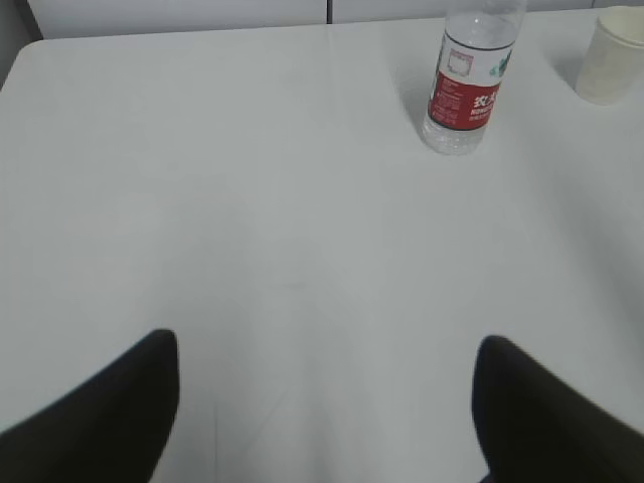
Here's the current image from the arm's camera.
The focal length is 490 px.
sideways and up-down TCP shift to the bottle at (481, 27)	11.8cm to the right, then 7.7cm up
the bottle at (481, 27) approach depth from the gripper tips	31.3cm
